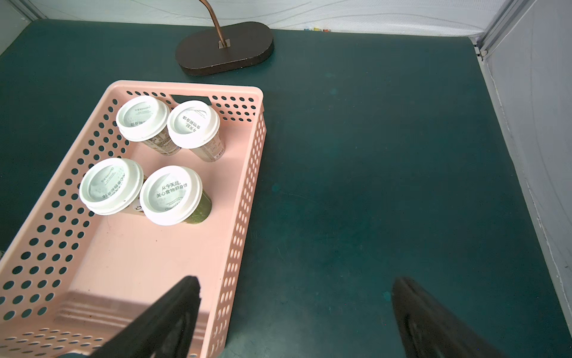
- Sorting the white-lidded yogurt cup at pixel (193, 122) and the yogurt lid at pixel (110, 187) by pixel row counted from the top, smallest first, which ends up first in the list: the white-lidded yogurt cup or the yogurt lid?
- the white-lidded yogurt cup
- A scanner reads this picture one horizontal line at a time, beginning with the bottom line. Which of the yogurt lid or the white-lidded yogurt cup does it reach first?
- the yogurt lid
- When laying out callouts, which side of the yogurt lid, right or left, is farther from the gripper?
- left
